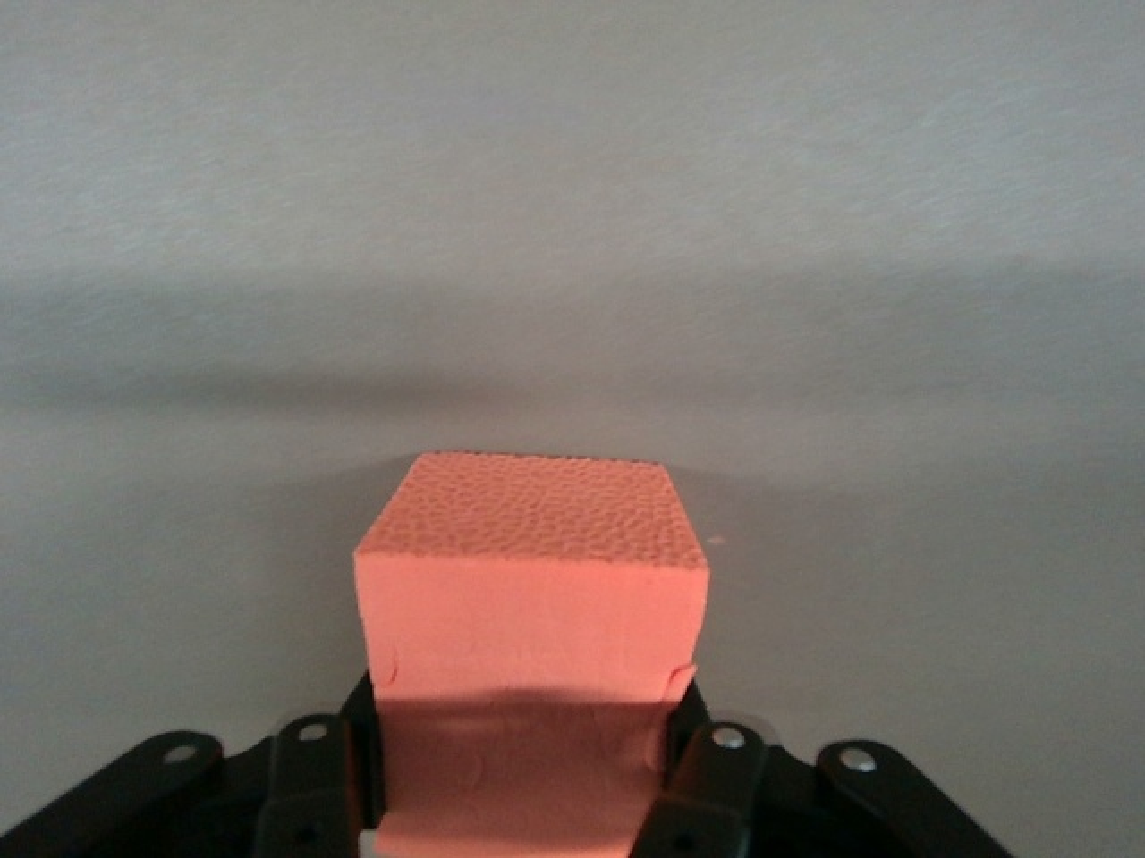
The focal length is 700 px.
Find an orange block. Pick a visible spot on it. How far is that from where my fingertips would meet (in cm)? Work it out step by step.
Where the fingertips would meet: pixel (534, 698), depth ~ 16.4 cm
Orange block: pixel (534, 585), depth ~ 11.1 cm
Forward = object depth - fingertip depth = 11.1 - 16.4 = -5.3 cm
Right of the fingertips ~ 0.3 cm
Down from the fingertips ~ -3.8 cm
Total distance = sqrt(forward**2 + right**2 + down**2) = sqrt((-5.3)**2 + 0.3**2 + (-3.8)**2) = 6.5 cm
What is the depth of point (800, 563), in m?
0.175
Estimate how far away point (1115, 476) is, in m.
0.170
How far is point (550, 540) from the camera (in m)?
0.118
